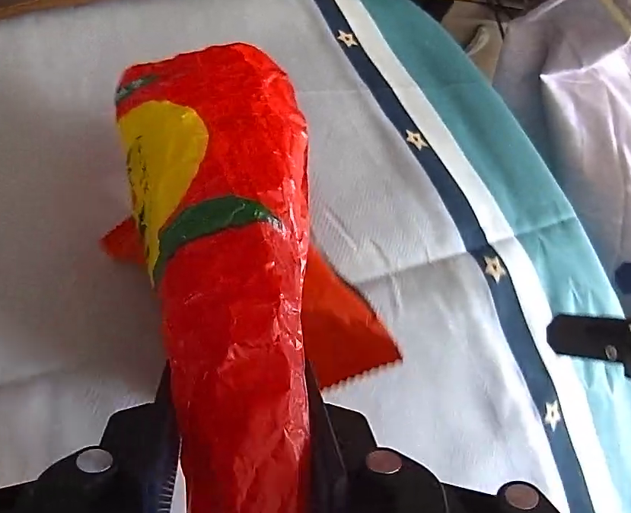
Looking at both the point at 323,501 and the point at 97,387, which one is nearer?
the point at 323,501

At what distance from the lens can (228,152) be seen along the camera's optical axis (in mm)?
118

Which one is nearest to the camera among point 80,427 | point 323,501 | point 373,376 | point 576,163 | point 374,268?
point 323,501

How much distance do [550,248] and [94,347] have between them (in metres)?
0.28

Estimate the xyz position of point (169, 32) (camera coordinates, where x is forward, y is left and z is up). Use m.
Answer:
(0.240, 0.081, 0.131)

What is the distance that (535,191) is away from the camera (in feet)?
1.01

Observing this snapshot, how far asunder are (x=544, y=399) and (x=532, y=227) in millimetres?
113

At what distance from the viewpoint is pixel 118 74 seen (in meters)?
0.22

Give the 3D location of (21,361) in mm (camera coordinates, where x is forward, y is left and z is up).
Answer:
(145, 107, -39)

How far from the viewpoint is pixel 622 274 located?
235mm

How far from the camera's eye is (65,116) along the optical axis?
0.20 m

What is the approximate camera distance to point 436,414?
0.667 ft

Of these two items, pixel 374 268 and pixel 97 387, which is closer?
pixel 97 387

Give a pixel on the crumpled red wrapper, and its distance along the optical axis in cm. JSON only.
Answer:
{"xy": [240, 251], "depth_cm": 10.5}

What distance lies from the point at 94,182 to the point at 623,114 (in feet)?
1.85

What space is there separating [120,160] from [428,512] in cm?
18.9

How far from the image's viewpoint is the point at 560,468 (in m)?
0.22

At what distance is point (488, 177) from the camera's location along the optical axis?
0.29 metres
